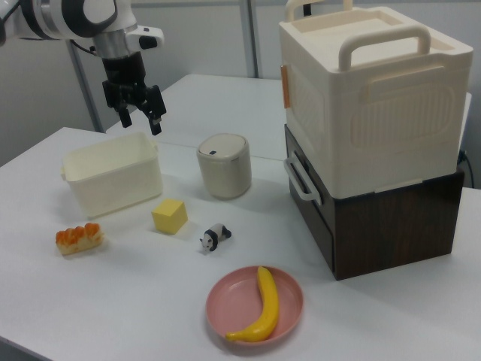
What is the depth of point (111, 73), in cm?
87.3
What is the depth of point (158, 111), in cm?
90.3
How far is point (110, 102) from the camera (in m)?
0.97
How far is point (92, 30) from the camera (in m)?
0.76
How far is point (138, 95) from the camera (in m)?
0.90
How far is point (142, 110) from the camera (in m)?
0.91
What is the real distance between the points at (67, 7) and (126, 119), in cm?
30.7
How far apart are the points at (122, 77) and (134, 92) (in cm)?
4.3
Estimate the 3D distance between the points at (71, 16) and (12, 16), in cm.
11.4
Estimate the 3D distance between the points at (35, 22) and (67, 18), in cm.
6.9
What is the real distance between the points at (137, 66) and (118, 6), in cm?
11.6
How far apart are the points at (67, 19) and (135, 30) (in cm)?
14.9
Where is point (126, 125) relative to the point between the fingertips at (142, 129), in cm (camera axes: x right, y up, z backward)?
-3.8, 1.2, -1.9
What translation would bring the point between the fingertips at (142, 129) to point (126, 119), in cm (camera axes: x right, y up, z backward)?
-3.7, 2.4, -1.5
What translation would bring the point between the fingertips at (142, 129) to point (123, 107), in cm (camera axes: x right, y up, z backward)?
-4.1, 4.7, -0.4
